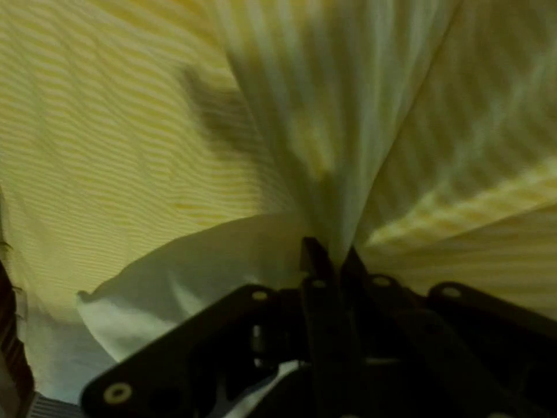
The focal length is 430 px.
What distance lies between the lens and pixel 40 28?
0.687 ft

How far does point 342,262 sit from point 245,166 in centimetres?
14.2

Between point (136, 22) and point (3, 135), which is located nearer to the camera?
point (136, 22)

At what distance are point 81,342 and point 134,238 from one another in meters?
0.409

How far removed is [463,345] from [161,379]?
0.213ft

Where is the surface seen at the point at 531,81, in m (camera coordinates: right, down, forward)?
(0.104, -0.053, 0.184)

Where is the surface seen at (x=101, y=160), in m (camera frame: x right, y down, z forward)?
(-0.122, -0.033, 0.286)

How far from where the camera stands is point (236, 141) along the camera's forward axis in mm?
254

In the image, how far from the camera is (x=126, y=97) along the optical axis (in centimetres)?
23.5

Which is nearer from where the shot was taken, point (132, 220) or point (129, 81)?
point (129, 81)

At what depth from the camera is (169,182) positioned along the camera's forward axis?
296 millimetres

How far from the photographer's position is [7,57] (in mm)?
227

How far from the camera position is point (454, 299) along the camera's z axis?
0.392 feet

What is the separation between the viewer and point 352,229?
16.3 centimetres

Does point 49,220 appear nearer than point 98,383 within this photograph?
No

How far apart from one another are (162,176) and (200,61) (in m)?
0.104

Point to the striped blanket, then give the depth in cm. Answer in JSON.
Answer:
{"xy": [109, 134], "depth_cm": 26.3}

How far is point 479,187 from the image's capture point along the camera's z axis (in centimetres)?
19.2
